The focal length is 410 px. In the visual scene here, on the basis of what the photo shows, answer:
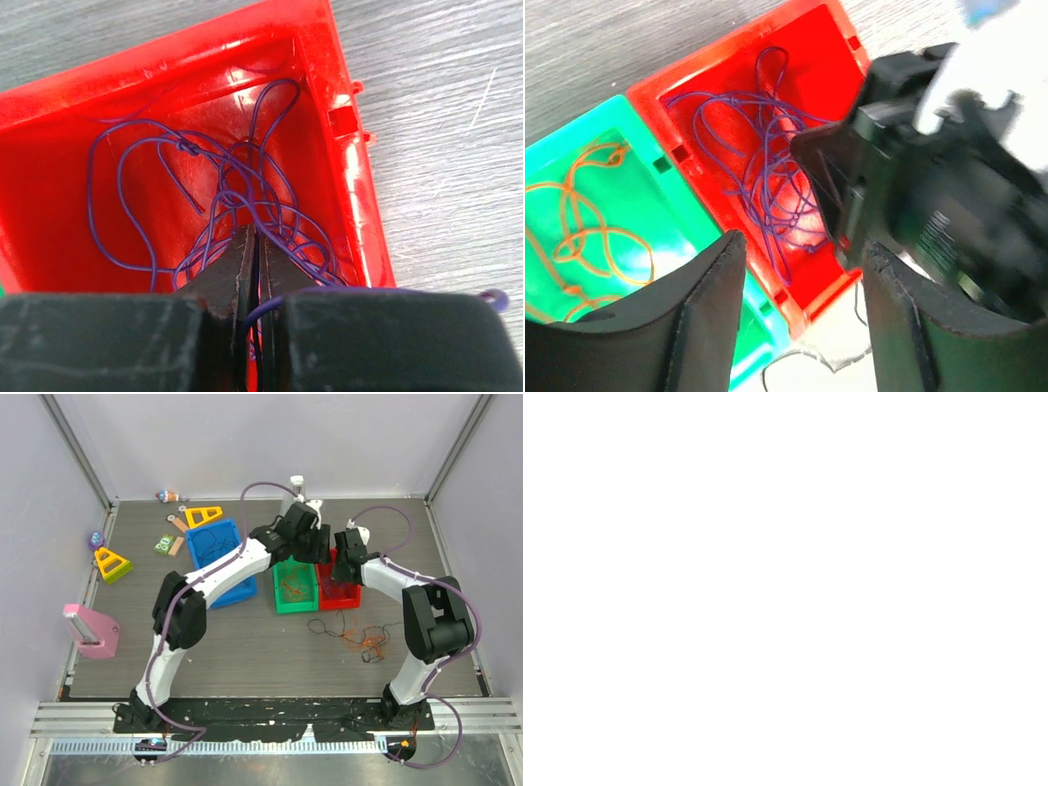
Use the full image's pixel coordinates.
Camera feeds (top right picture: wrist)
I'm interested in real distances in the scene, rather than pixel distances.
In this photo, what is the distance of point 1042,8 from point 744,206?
20.9 centimetres

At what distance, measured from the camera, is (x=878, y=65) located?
146 mm

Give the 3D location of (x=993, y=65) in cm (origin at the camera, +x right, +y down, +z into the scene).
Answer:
(6.8, -4.3, 12.8)

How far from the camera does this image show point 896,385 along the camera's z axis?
0.293ft

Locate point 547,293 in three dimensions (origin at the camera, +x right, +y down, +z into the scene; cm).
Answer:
(-13.6, 5.6, 23.9)

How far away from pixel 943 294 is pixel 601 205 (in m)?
0.218

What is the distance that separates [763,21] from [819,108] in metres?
0.095

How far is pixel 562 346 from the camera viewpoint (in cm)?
4.6

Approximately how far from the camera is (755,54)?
10.84 inches

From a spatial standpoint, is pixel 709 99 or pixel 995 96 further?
pixel 709 99

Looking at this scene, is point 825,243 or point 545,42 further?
point 825,243

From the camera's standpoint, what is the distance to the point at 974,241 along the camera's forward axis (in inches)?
5.21

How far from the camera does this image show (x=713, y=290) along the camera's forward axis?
10.1 cm

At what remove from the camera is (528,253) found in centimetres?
23.5

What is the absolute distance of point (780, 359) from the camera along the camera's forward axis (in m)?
0.305

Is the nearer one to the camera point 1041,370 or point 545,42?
point 1041,370

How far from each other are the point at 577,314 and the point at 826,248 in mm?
165
